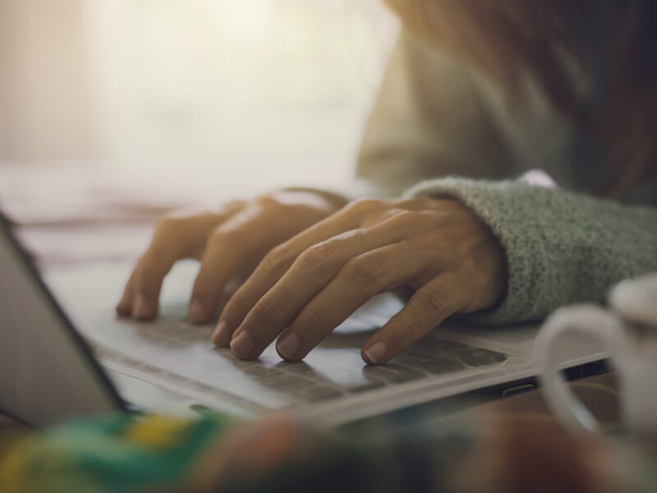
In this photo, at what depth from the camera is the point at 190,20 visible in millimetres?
2898

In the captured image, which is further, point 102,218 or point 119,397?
point 102,218

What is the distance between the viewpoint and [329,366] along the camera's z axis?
1.17 ft

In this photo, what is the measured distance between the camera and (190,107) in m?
2.99

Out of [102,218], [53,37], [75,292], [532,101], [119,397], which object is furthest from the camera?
[53,37]

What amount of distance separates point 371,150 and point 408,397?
61 centimetres

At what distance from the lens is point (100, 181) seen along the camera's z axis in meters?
1.43

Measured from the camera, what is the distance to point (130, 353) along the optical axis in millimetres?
407

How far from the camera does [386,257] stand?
40cm

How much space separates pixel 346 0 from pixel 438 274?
1.76 feet

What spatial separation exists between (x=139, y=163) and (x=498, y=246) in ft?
9.00

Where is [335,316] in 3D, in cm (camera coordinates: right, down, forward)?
(0, 4, 38)

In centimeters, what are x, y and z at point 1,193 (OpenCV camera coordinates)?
(-64, -10, 137)

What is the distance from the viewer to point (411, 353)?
1.26ft

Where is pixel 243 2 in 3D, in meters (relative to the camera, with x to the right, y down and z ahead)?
(-0.35, -1.01, 2.86)

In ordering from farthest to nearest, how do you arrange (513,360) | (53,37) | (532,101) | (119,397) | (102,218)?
1. (53,37)
2. (102,218)
3. (532,101)
4. (513,360)
5. (119,397)

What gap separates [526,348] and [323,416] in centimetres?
17

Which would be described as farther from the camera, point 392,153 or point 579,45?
point 392,153

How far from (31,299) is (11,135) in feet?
9.35

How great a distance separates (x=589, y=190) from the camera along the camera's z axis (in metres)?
0.75

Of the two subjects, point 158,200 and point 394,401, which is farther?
point 158,200

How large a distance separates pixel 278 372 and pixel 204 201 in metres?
0.89

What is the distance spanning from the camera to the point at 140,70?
2.99 m
